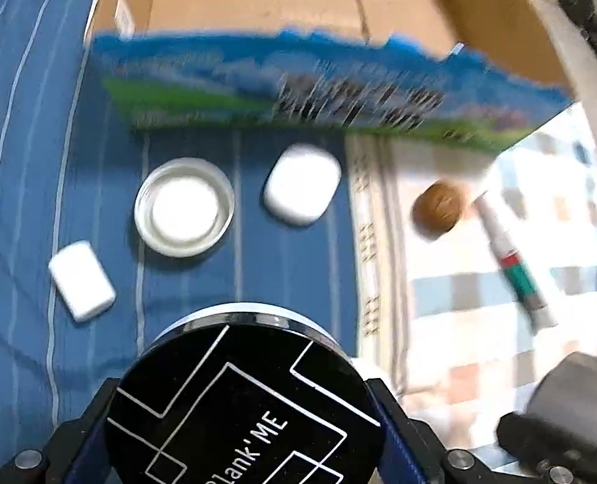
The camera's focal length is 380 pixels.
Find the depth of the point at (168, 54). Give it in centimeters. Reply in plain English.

The camera's distance to the point at (168, 54) comes out to 17.9 centimeters.

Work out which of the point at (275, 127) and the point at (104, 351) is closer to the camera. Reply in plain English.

Of the point at (275, 127) and the point at (104, 351), nearest the camera position is the point at (104, 351).

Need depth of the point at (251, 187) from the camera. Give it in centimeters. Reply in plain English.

In this image, the depth of the point at (251, 187) is roughly 25.6 centimeters.

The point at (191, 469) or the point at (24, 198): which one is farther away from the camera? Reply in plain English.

As for the point at (191, 469) and the point at (24, 198), the farther away is the point at (24, 198).

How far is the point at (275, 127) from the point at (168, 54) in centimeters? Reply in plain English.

In the real scene, the point at (275, 127) and the point at (168, 54) are separated by 10.5 centimeters, point to point.

